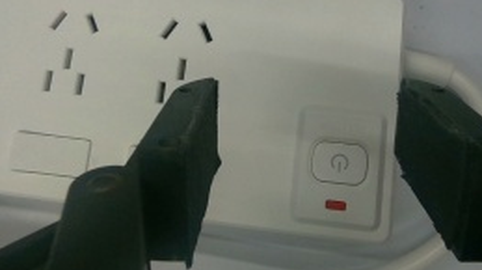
To reach the power strip from the image centre, should the gripper move towards or away from the image's left edge? Answer in JSON.
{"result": "towards"}

In image coordinates where x increases rightward, what sign, negative or positive, does the horizontal displacement from the white power button at <339, 157> to the power strip have? Answer in JSON.
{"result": "negative"}

